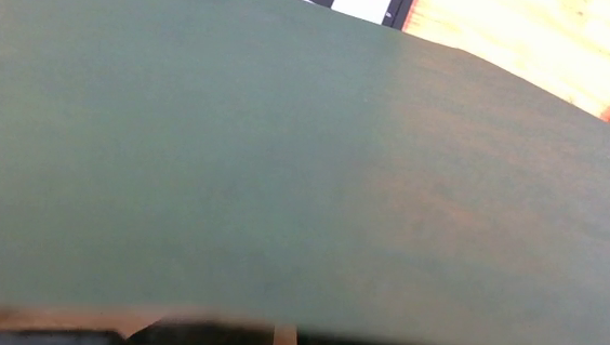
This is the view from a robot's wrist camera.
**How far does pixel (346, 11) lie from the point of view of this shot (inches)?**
That's 12.7 in.

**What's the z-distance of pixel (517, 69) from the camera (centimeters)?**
It's about 36.3 cm away.

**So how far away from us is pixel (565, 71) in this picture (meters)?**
Close to 0.372 m.

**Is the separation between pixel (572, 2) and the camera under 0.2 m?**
no

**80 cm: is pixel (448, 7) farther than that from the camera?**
no

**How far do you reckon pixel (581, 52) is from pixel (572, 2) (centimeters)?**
I get 4.5 cm.

